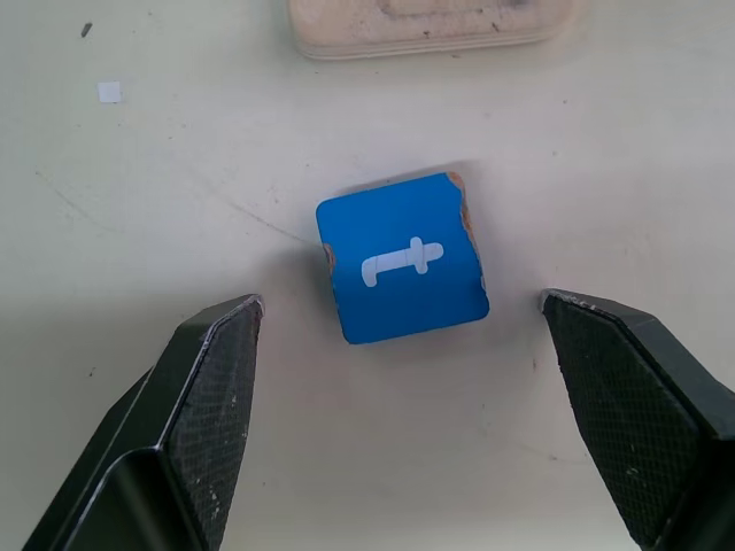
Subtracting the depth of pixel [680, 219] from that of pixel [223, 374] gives -2.2 centimetres.
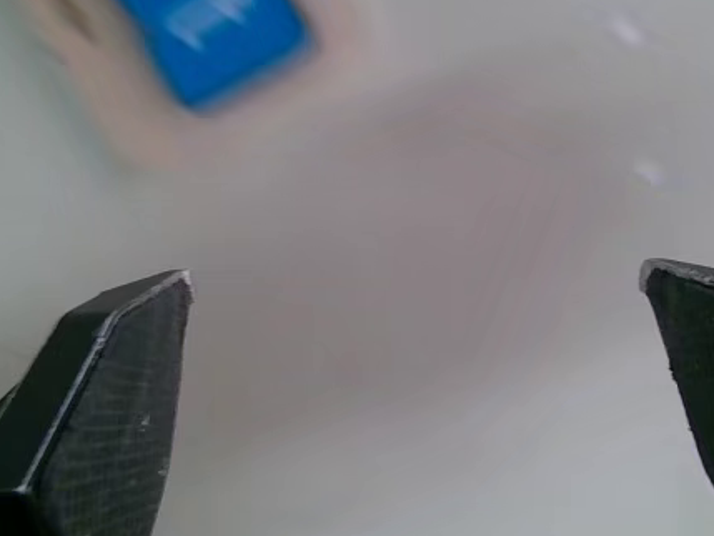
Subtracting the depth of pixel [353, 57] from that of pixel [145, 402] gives -7.1 centimetres.
